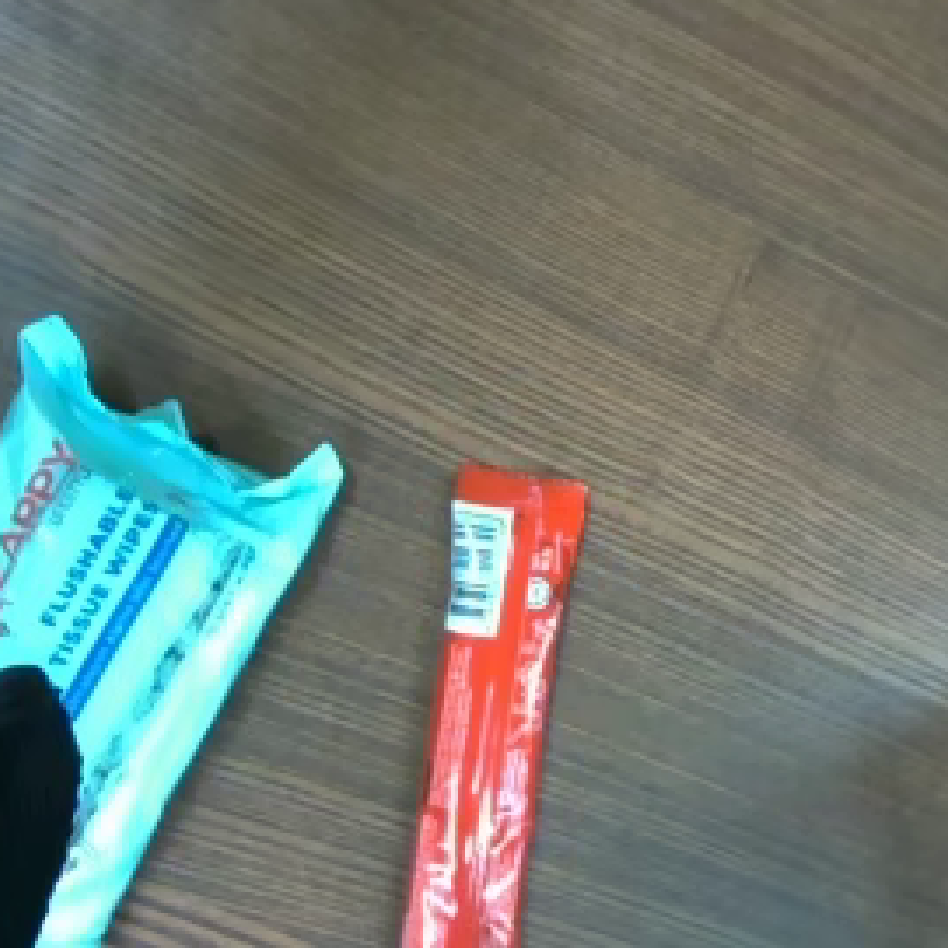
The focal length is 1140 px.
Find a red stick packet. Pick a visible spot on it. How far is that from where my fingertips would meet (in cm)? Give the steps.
Where the fingertips would meet: at (632, 729), depth ≈ 9.5 cm
Red stick packet: at (519, 515), depth ≈ 29.7 cm
Ahead = object depth - fingertip depth = 29.7 - 9.5 = 20.2 cm
Right of the fingertips ≈ -3.1 cm
Down from the fingertips ≈ 1.5 cm
Distance = √(ahead² + right² + down²) = √(20.2² + (-3.1)² + 1.5²) = 20.5 cm
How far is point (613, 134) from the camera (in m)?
0.325
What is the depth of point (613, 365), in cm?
31.8
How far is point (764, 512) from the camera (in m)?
0.329
